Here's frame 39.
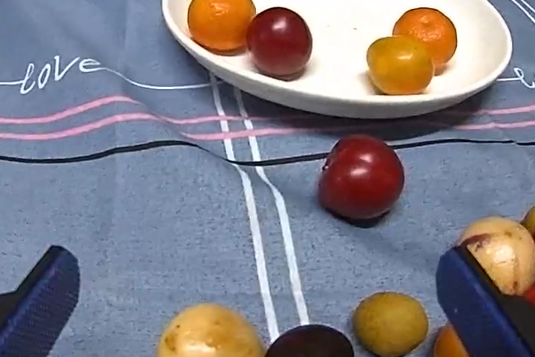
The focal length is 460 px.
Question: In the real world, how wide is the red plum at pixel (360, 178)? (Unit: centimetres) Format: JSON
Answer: {"value_cm": 3.7}

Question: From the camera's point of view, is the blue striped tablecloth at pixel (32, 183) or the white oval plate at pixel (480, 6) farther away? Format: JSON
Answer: {"value": "white oval plate"}

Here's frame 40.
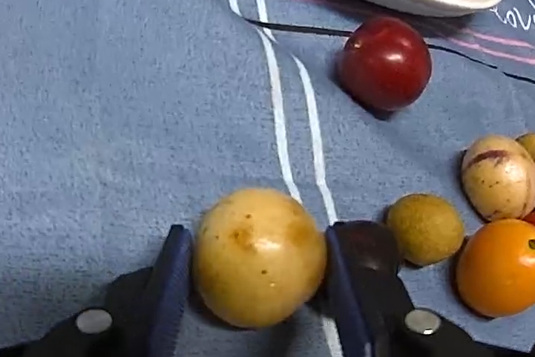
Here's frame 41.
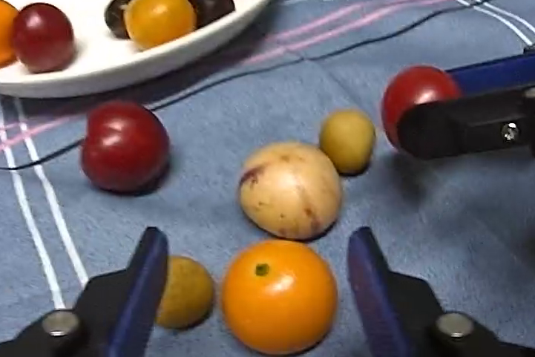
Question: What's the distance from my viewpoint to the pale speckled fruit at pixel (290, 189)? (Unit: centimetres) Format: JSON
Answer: {"value_cm": 16.3}

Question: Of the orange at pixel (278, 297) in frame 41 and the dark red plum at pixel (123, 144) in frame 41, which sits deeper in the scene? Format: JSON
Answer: {"value": "dark red plum"}

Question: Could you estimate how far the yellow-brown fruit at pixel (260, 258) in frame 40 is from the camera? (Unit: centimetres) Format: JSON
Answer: {"value_cm": 10.0}

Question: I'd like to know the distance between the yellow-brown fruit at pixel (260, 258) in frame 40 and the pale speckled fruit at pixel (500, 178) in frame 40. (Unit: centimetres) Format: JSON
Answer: {"value_cm": 12.3}

